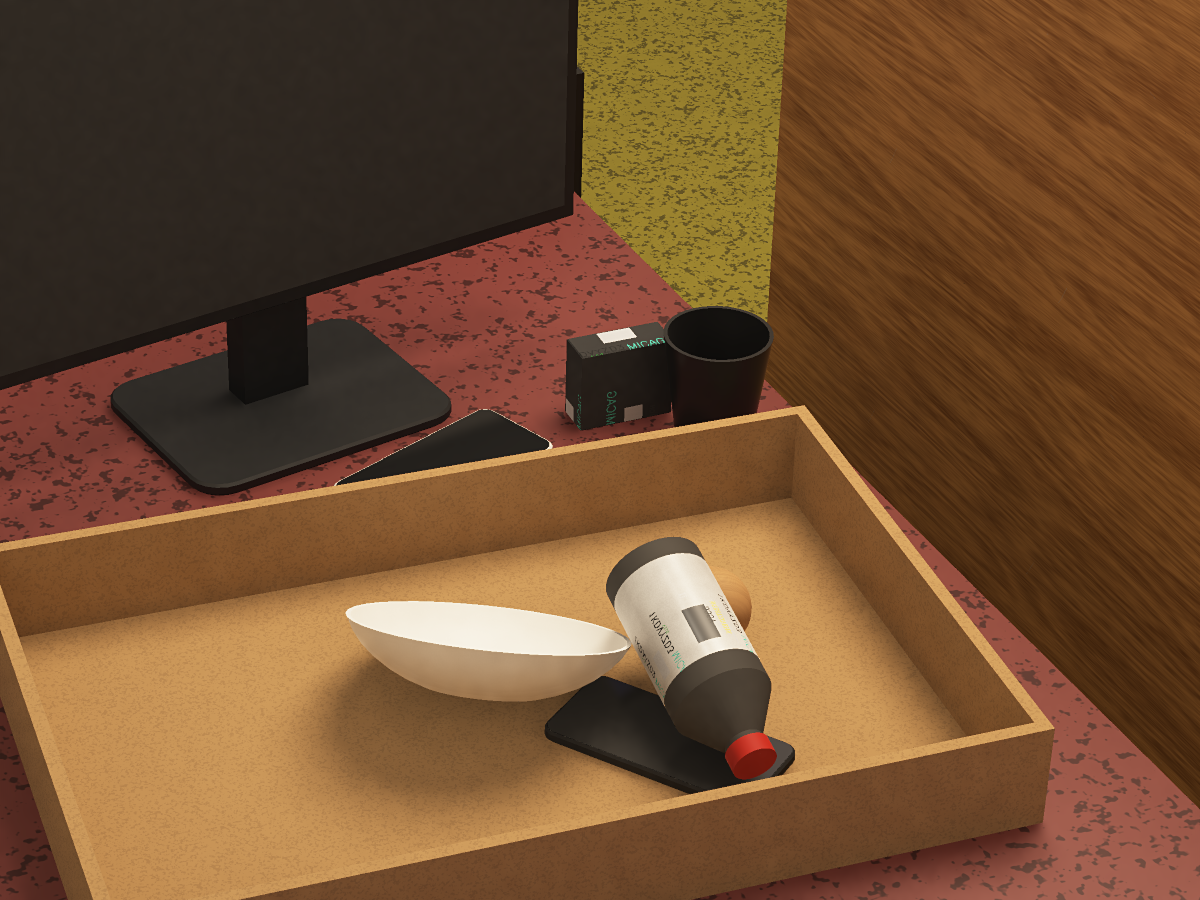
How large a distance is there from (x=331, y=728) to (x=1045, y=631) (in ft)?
2.406

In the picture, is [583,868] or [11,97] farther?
[11,97]

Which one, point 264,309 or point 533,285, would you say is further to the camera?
point 533,285

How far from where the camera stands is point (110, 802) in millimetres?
2022

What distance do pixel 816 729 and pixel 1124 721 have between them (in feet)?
1.603

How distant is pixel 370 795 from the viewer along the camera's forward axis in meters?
2.035

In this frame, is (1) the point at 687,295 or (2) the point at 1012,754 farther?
(1) the point at 687,295

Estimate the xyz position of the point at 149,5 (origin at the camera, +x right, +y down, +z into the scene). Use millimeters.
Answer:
(-307, -303, 2186)

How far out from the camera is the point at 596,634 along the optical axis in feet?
7.045

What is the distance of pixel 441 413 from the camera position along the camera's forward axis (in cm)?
241.1

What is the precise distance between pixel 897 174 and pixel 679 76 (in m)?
2.122

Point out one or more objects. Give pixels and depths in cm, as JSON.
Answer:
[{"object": "box", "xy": [617, 376], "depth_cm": 239.9}, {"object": "phone", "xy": [646, 738], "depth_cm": 207.9}]

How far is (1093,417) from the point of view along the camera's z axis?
2.454m

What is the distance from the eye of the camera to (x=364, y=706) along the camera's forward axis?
2113 mm

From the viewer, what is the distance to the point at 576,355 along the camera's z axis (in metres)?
2.388

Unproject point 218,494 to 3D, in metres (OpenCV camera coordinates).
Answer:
(-0.276, 0.032, 2.323)

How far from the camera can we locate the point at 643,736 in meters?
2.080

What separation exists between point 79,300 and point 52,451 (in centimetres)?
15.3
